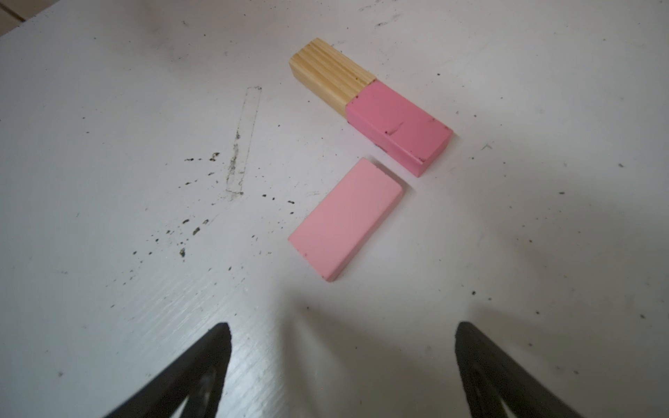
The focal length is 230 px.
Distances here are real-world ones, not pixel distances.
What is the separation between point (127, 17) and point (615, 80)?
40.9cm

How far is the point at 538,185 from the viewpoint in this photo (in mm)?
134

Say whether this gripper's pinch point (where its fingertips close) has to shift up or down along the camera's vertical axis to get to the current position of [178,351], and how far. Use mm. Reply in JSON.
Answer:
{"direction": "down", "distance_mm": 20}

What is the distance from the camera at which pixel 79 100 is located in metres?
0.193

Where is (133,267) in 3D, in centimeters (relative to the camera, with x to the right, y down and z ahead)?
(-12.2, 3.4, 13.8)

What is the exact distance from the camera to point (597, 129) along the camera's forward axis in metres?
0.142

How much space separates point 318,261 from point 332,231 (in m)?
0.016

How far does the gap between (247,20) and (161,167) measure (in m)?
0.144

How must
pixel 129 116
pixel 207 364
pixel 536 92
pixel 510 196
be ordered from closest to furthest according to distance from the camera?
1. pixel 207 364
2. pixel 510 196
3. pixel 536 92
4. pixel 129 116

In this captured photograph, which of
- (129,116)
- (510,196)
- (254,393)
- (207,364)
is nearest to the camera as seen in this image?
(207,364)

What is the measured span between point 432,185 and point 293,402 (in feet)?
0.417

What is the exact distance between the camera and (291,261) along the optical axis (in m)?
0.130

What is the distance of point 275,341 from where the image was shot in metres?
0.119

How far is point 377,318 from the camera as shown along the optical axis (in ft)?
0.386

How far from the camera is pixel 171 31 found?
0.214m

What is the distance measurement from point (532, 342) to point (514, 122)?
11.8cm

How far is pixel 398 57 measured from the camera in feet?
0.580

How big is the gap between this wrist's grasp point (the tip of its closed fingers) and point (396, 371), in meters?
0.037

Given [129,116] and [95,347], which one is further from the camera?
[129,116]

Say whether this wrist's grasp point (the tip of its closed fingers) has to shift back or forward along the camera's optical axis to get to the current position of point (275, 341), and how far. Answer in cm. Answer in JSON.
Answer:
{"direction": "forward", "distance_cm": 2.3}

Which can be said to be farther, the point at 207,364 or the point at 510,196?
the point at 510,196

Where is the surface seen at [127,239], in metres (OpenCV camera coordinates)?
(-0.132, 0.020, 0.144)

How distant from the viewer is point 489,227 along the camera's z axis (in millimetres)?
128

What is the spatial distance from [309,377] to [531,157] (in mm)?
168

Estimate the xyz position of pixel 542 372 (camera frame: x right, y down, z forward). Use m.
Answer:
(0.090, 0.070, 0.104)

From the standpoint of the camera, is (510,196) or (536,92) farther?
(536,92)

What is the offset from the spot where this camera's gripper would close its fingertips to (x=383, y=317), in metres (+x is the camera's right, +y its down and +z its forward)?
(0.021, 0.002, 0.022)
